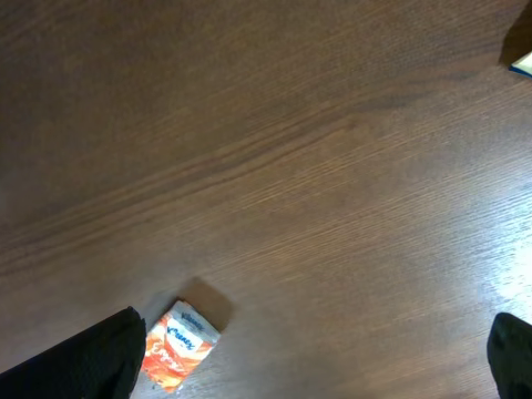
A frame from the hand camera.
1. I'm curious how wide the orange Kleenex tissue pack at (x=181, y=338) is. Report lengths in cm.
Around 5.5 cm.
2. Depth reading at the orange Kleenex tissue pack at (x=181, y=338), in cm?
Around 33.4 cm.
